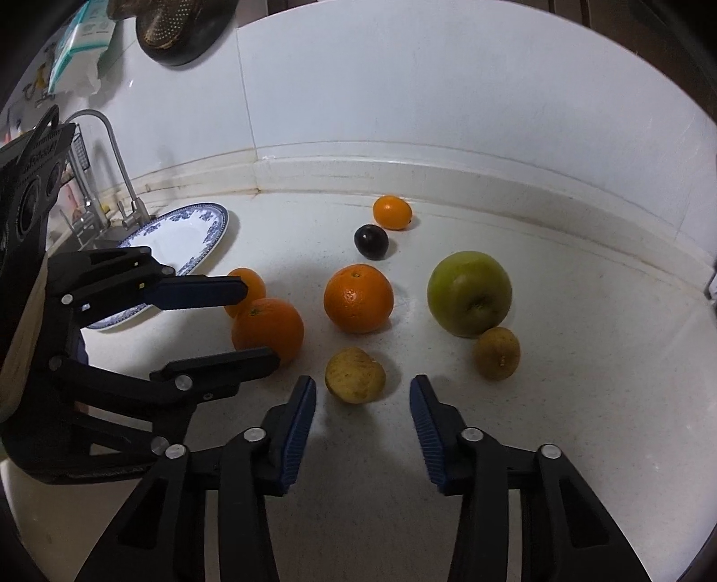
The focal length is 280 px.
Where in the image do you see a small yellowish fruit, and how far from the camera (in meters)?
[354,374], 0.122 meters

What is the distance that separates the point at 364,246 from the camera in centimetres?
20.4

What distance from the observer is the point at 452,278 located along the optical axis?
137 millimetres

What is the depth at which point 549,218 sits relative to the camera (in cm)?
23.8

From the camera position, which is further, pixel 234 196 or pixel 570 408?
pixel 234 196

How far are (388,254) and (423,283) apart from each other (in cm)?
4.3

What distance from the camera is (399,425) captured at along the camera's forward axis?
125 mm

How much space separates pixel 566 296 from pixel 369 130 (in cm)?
25.3

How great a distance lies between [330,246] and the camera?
0.762 ft

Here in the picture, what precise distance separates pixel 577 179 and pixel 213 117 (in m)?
0.467

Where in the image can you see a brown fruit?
[497,353]

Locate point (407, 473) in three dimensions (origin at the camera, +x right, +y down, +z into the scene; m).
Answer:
(0.020, 0.075, 0.108)

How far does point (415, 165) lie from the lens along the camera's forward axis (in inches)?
10.17

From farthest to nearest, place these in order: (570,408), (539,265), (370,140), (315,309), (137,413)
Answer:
(370,140) → (539,265) → (315,309) → (570,408) → (137,413)

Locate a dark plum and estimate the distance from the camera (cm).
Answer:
(371, 242), 20.2 cm

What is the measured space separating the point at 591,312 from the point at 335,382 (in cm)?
20.1

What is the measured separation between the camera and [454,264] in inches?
5.52

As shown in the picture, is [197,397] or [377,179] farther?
[377,179]

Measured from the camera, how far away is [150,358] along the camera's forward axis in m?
0.156

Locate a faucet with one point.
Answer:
[124,172]

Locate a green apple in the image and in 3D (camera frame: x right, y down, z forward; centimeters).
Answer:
[468,293], at (5.4, -0.8, 13.3)

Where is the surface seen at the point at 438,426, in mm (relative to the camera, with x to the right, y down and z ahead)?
(24, 38, 81)
